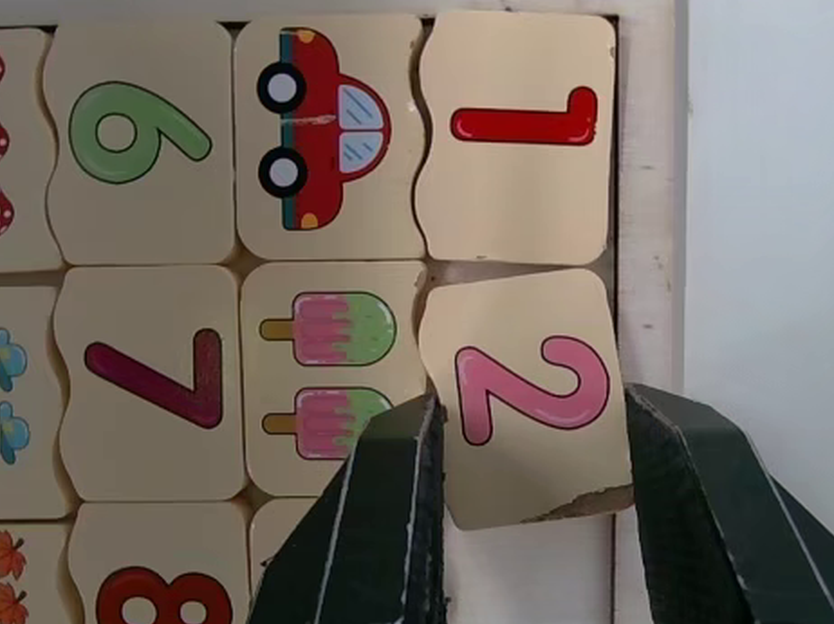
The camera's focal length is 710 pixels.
I'm curious how wide the ice-lolly picture tile at (x=331, y=130) is. [mm] 27mm.
Estimate the distance between the camera and the ice-lolly picture tile at (x=331, y=130). [mm] 102mm.
